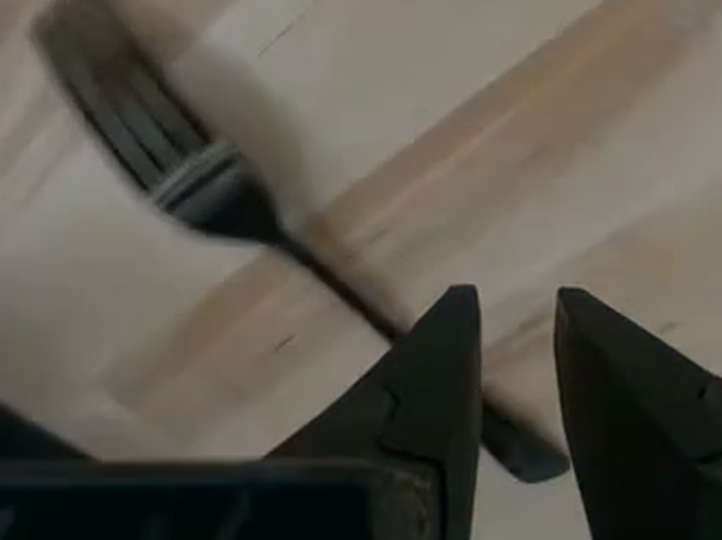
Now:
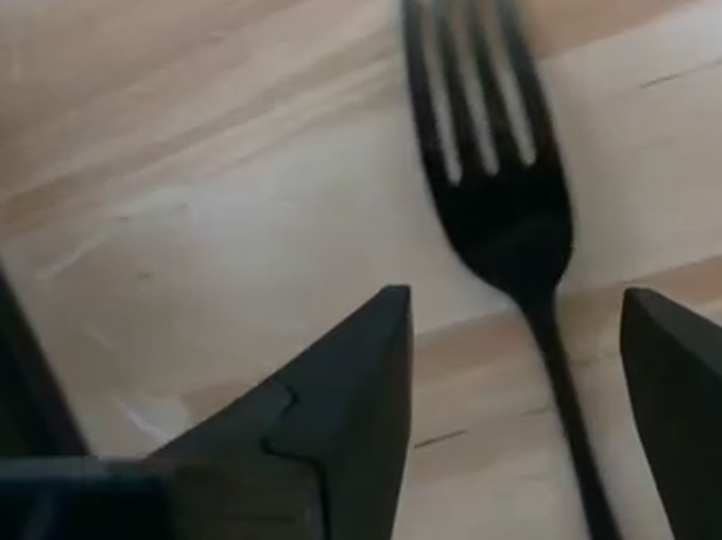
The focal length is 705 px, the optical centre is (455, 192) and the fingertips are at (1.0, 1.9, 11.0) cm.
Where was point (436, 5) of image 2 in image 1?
[71, 45]
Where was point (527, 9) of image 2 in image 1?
[144, 16]
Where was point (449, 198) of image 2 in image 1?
[159, 189]
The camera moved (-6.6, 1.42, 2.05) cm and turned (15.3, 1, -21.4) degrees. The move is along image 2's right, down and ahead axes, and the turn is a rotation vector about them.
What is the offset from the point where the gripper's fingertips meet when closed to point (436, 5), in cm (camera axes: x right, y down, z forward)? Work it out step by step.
In image 1: (71, 45)
Lens distortion: small
With the camera's turn undone = (71, 45) rotated by (-15.3, -1, 21.4) degrees = (116, 104)
Shift in x = 116 - 436 = -320 px
Pixels from centre = 116 - 455 = -339 px
Depth = (focal length * move right - pixels from centre * move ahead) / shift = (705 * (-6.6) - (-339) * 2.05) / (-320) = (-4653 - (-694.95)) / (-320) = -3958.05 / (-320) = 12.4 cm
Right of the camera = (x - centre x) * depth / focal length = (436 - 455) * 12.4 / 705 = -0.3 cm
Down from the camera = (y - centre y) * depth / focal length = (5 - 192) * 12.4 / 705 = -3.3 cm
From the fingertips = (right, down, depth) - fingertips = (-0.3, -3.3, 12.4) - (1.0, 1.9, 11.0) = (-1.3, -5.2, 1.4) cm
Is that point where the fingertips would close? no
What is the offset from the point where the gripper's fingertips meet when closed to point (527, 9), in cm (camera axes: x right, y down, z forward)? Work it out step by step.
In image 1: (144, 16)
Lens distortion: small
With the camera's turn undone = (144, 16) rotated by (-15.3, -1, 21.4) degrees = (194, 105)
Shift in x = 194 - 527 = -333 px
Pixels from centre = 194 - 455 = -261 px
Depth = (focal length * move right - pixels from centre * move ahead) / shift = (705 * (-6.6) - (-261) * 2.05) / (-333) = (-4653 - (-535.05)) / (-333) = -4117.95 / (-333) = 12.4 cm
Right of the camera = (x - centre x) * depth / focal length = (527 - 455) * 12.4 / 705 = 1.3 cm
Down from the camera = (y - centre y) * depth / focal length = (9 - 192) * 12.4 / 705 = -3.2 cm
From the fingertips = (right, down, depth) - fingertips = (1.3, -3.2, 12.4) - (1.0, 1.9, 11.0) = (0.3, -5.1, 1.4) cm
Is that point where the fingertips would close? no
